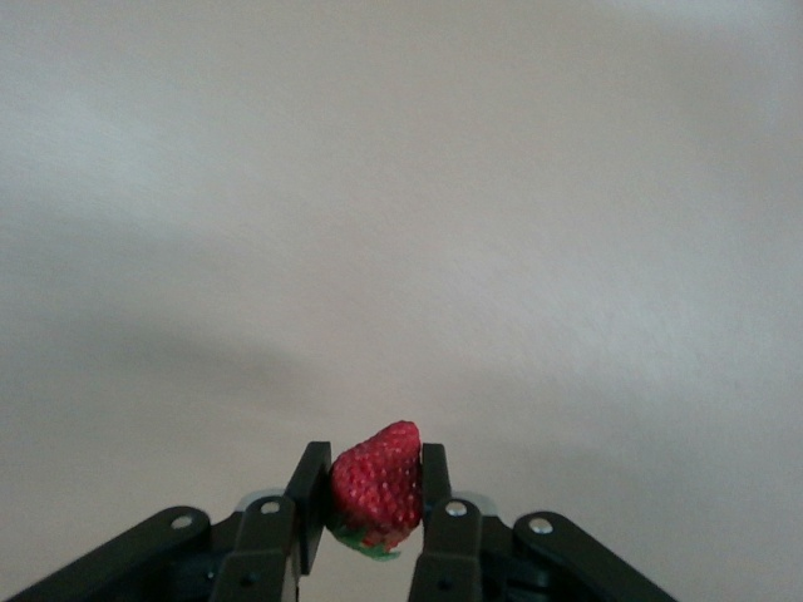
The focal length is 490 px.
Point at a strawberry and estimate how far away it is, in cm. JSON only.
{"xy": [374, 479], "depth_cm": 13.6}
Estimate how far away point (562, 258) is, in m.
0.32
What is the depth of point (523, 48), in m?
0.31
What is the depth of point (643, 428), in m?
0.33
